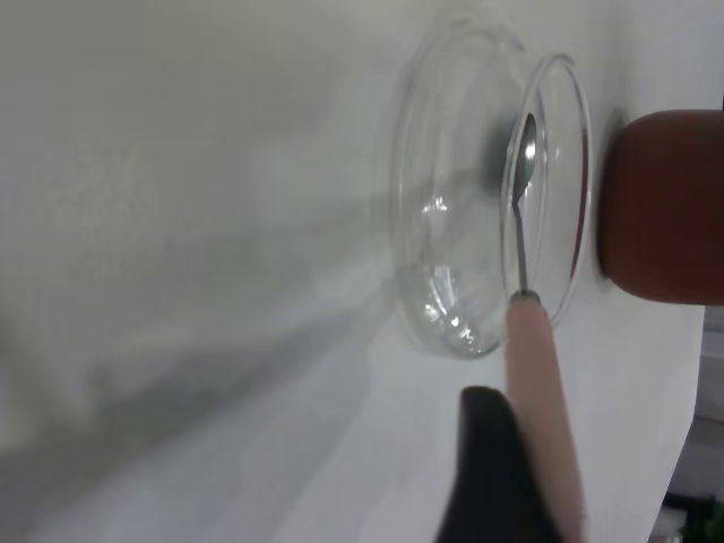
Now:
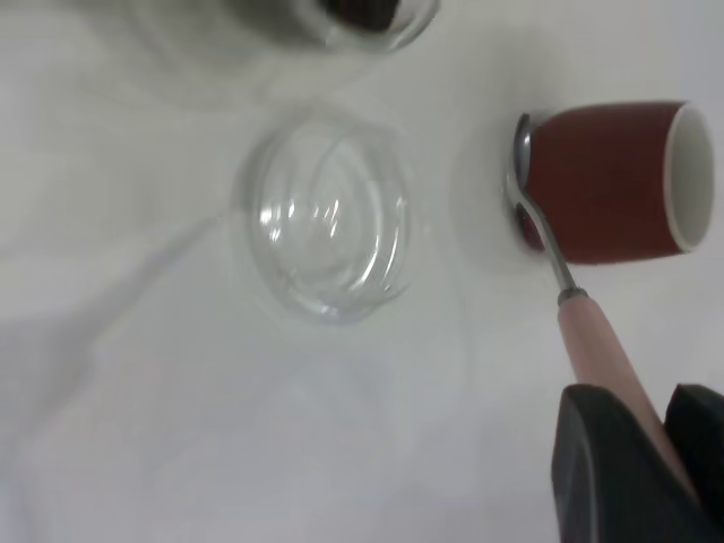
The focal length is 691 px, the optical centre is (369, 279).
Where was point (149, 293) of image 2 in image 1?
[242, 253]
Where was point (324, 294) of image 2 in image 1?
[439, 295]
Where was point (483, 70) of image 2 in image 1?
[598, 29]
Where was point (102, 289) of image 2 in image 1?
[172, 230]
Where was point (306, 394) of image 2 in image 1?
[400, 450]
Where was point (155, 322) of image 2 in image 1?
[242, 311]
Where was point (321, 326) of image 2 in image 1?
[430, 344]
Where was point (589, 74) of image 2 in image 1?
[653, 73]
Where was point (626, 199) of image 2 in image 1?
out of view
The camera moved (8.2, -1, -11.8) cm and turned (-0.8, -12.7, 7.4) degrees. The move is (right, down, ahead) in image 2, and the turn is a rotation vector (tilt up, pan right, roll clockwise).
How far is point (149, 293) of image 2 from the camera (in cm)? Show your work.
Match in image 1: (242, 253)
Lens distortion: small
Without the rotation = (242, 253) rotated by (0.8, 12.7, -7.4) degrees = (393, 250)
Parallax in x = 393 - 149 = 244 px
Pixels from centre = 393 - 369 = 24 px
Depth = (focal length · move right - pixels from centre · move ahead) / parallax = (691 · 8.2 - 24 · (-11.8)) / 244 = (5666.2 - (-283.2)) / 244 = 5949.4 / 244 = 24.4 cm
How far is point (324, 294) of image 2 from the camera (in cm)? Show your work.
Match in image 1: (439, 295)
Lens distortion: small
Without the rotation = (439, 295) rotated by (0.8, 12.7, -7.4) degrees = (600, 266)
Parallax in x = 600 - 324 = 276 px
Pixels from centre = 600 - 369 = 231 px
Depth = (focal length · move right - pixels from centre · move ahead) / parallax = (691 · 8.2 - 231 · (-11.8)) / 276 = (5666.2 - (-2725.8)) / 276 = 8392 / 276 = 30.4 cm
